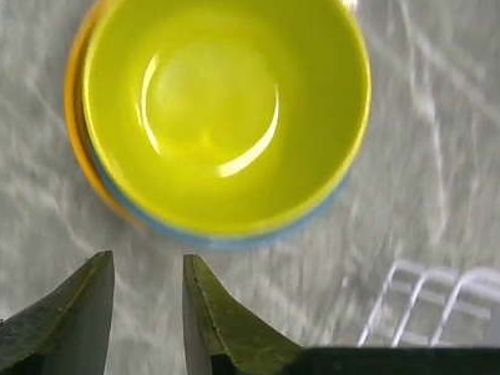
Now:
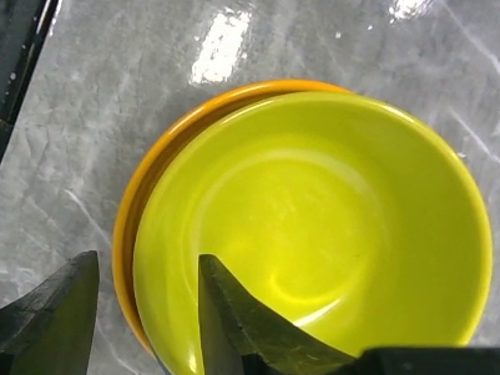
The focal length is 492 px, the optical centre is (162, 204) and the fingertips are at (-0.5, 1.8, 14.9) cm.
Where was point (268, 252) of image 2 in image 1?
[199, 113]
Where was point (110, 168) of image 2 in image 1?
[61, 58]
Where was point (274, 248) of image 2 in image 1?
[204, 109]
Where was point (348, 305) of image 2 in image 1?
[270, 154]
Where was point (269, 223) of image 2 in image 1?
[198, 87]
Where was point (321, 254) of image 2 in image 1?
[245, 113]
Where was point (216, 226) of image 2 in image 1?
[154, 90]
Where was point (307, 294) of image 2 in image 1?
[235, 148]
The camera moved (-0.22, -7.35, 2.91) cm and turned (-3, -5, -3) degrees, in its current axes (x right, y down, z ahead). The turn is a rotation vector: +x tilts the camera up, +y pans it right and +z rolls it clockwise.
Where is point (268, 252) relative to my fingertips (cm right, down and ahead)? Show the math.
Same point in image 1: (199, 113)
Lens distortion: small
Without the rotation = (199, 113) rotated by (3, 5, 3) degrees = (249, 88)
Parallax in y = 88 - 252 = -164 px
Pixels from centre = 88 - 204 = -116 px
Depth = (focal length × move down - pixels from centre × move ahead) / parallax = (492 × (-7.35) - (-116) × 2.91) / (-164) = (-3616.2 - (-337.56)) / (-164) = -3278.64 / (-164) = 20.0 cm
Right of the camera = (x - centre x) × depth / focal length = (268 - 162) × 20.0 / 492 = 4.3 cm
Down from the camera = (y - centre y) × depth / focal length = (252 - 204) × 20.0 / 492 = 2.0 cm
From the fingertips = (right, down, depth) - fingertips = (4.3, 2.0, 20.0) - (-0.5, 1.8, 14.9) = (4.8, 0.2, 5.1) cm
If I closed now, would that point be between the fingertips? no
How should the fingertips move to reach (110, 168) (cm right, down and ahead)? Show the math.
Same point in image 1: (61, 58)
Lens distortion: small
Without the rotation = (61, 58) rotated by (3, 5, 3) degrees = (112, 28)
Parallax in y = 28 - 168 = -140 px
Pixels from centre = 28 - 204 = -176 px
Depth = (focal length × move down - pixels from centre × move ahead) / parallax = (492 × (-7.35) - (-176) × 2.91) / (-140) = (-3616.2 - (-512.16)) / (-140) = -3104.04 / (-140) = 22.2 cm
Right of the camera = (x - centre x) × depth / focal length = (110 - 162) × 22.2 / 492 = -2.3 cm
Down from the camera = (y - centre y) × depth / focal length = (168 - 204) × 22.2 / 492 = -1.6 cm
From the fingertips = (right, down, depth) - fingertips = (-2.3, -1.6, 22.2) - (-0.5, 1.8, 14.9) = (-1.8, -3.4, 7.3) cm
If I closed now, would that point be between the fingertips? no
